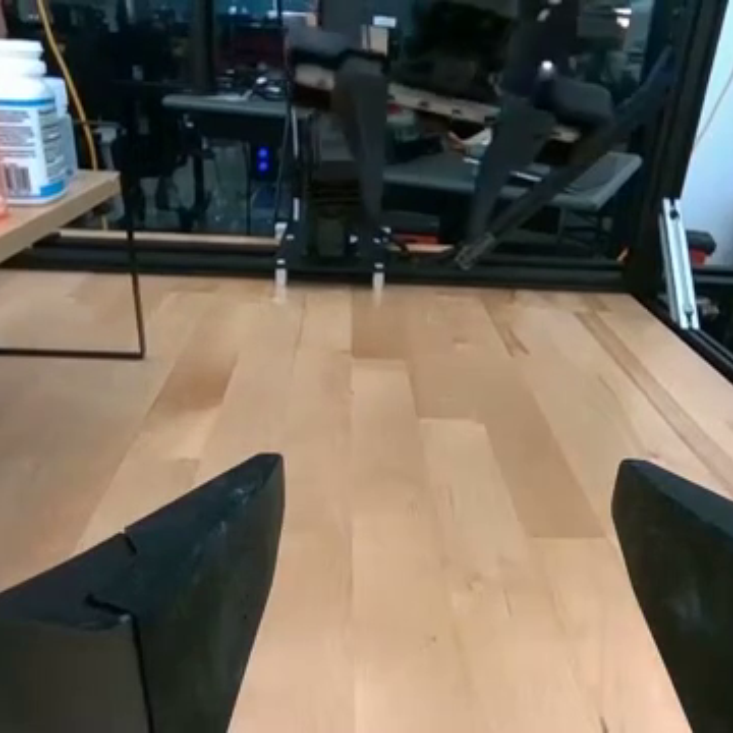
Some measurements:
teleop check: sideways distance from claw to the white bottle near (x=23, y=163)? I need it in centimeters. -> From here, 22.9 cm to the left.
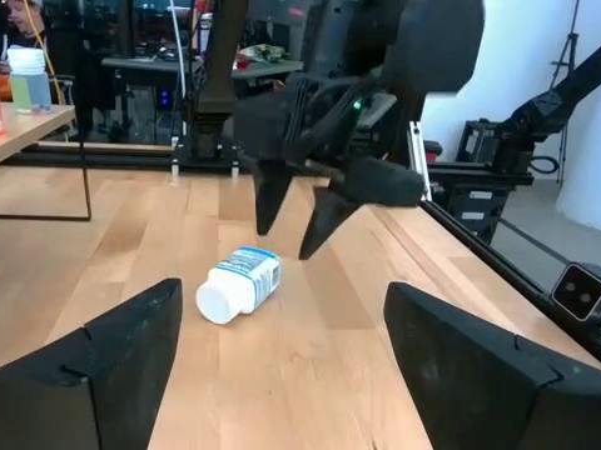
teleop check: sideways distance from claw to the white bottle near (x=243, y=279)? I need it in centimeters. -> From here, 1.6 cm to the left.
